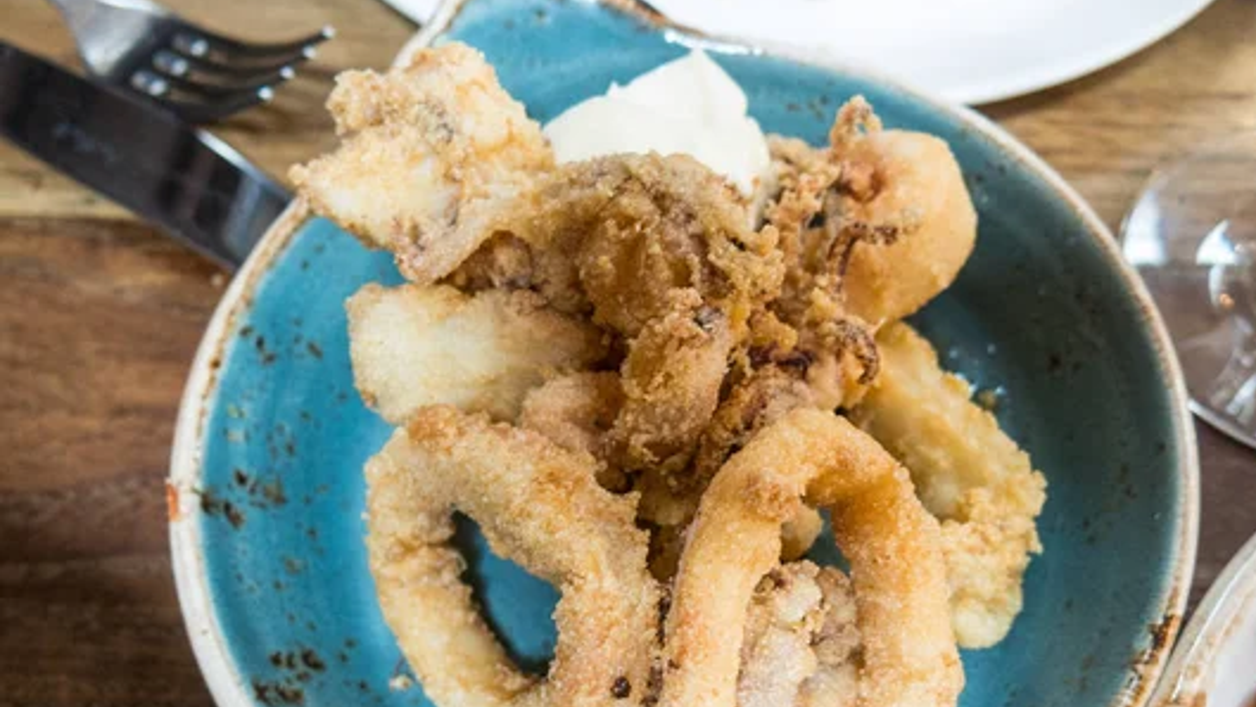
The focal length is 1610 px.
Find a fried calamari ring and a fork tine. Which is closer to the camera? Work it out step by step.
Fried calamari ring: pixel (886, 627), depth ≈ 28.8 cm
Fork tine: pixel (245, 51), depth ≈ 38.8 cm
Depths: 28.8 < 38.8
Closer: fried calamari ring
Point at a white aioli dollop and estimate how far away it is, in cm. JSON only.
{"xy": [670, 122], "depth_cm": 32.6}
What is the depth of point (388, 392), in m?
0.31
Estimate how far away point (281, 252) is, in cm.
32.8
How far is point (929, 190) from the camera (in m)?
0.32
